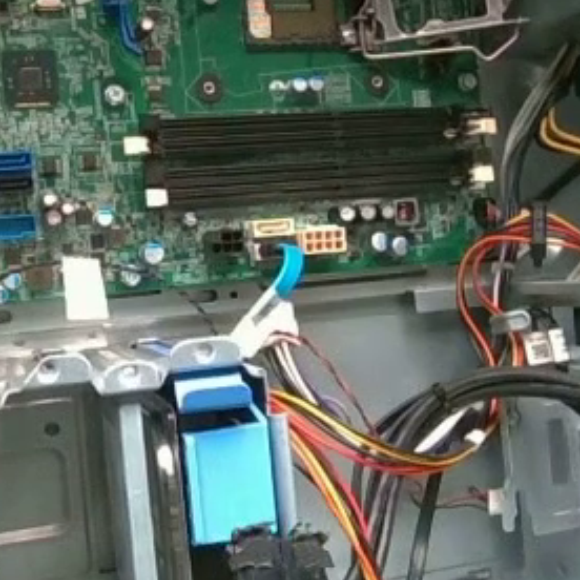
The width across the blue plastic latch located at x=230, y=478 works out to 21 millimetres.
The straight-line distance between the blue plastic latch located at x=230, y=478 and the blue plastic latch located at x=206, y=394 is 22 millimetres.
